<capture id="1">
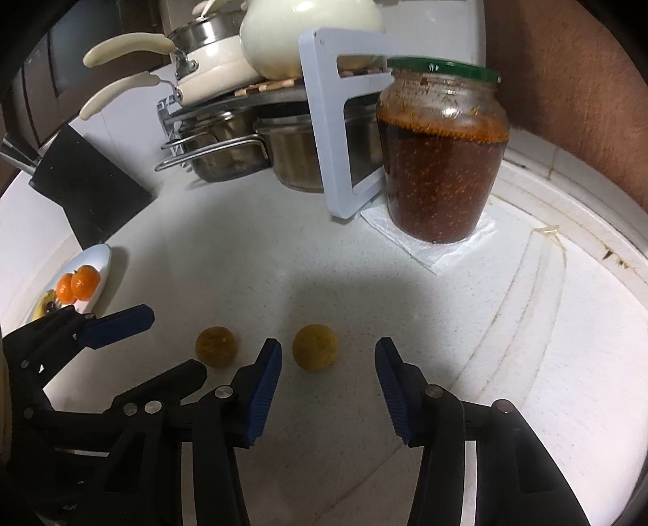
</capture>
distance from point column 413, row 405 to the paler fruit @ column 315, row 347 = 70 mm
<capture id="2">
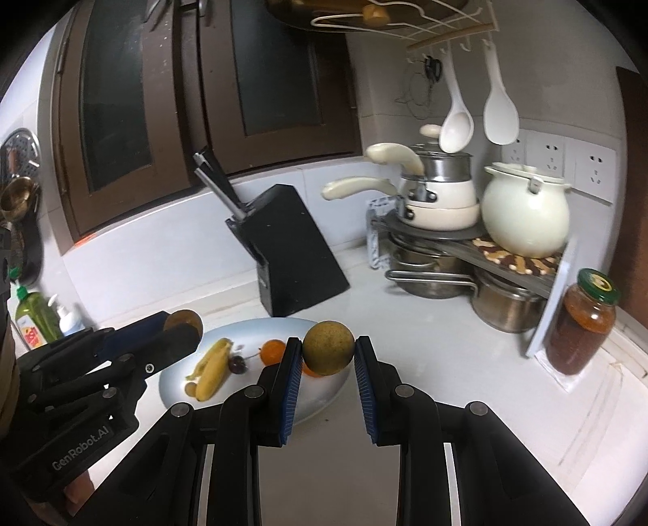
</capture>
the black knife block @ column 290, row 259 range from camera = 423 mm
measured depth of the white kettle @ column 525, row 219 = 259 mm
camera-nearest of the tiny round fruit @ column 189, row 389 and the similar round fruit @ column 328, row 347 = the similar round fruit
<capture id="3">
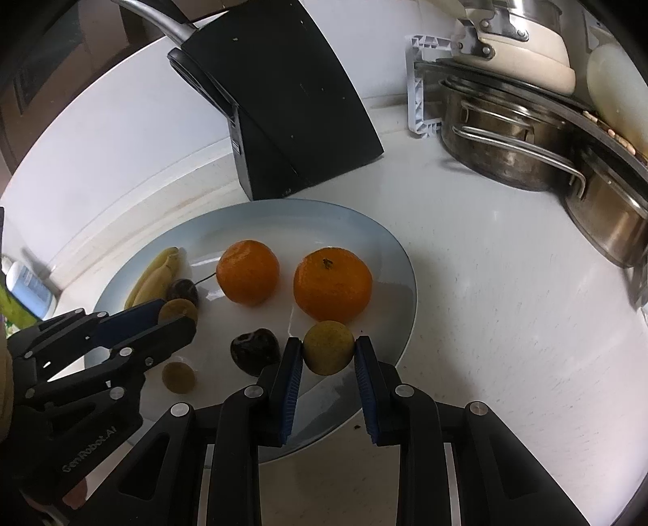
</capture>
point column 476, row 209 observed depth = 213 mm
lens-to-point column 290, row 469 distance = 110 mm
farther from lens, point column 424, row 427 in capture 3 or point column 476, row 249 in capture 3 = point column 476, row 249 in capture 3
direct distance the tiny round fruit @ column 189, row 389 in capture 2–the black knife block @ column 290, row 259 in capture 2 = 270 mm
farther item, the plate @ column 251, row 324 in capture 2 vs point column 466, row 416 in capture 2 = the plate @ column 251, row 324 in capture 2
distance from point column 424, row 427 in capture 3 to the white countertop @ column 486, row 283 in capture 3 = 145 mm
